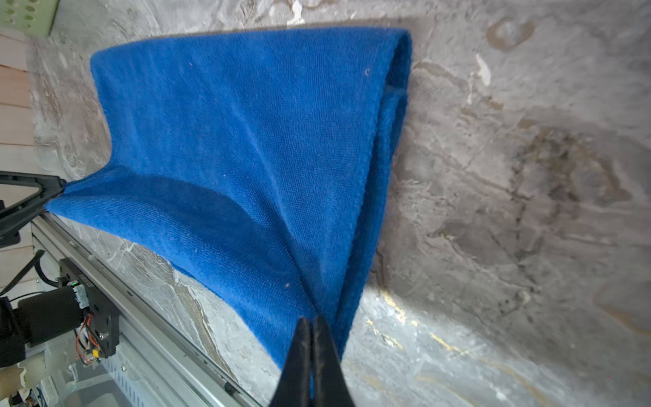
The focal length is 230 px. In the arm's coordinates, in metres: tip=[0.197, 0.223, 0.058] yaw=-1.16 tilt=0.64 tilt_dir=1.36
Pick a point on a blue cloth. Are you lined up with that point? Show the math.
Blue cloth: at (246, 140)
Where the gripper would land if lowered vertically: (331, 304)
Offset right in the picture ≈ -0.070 m
Offset up in the picture ≈ 0.081 m
Picture right, in the arm's axes = (cos(yaw), sin(yaw)) = (cos(-1.16), sin(-1.16)) = (0.399, -0.917)
Picture up, in the arm's axes = (-sin(yaw), cos(yaw)) = (0.917, 0.399)
Move = offset right · picture right + offset up · picture up = -0.070 · (0.399, -0.917) + 0.081 · (0.917, 0.399) = (0.046, 0.097) m
New position = tip + move = (0.197, 0.223) + (0.046, 0.097) = (0.243, 0.320) m
Distance to move = √(0.046² + 0.097²) = 0.107 m
Lined up (within 0.02 m)? 0.107 ≥ 0.02, so no
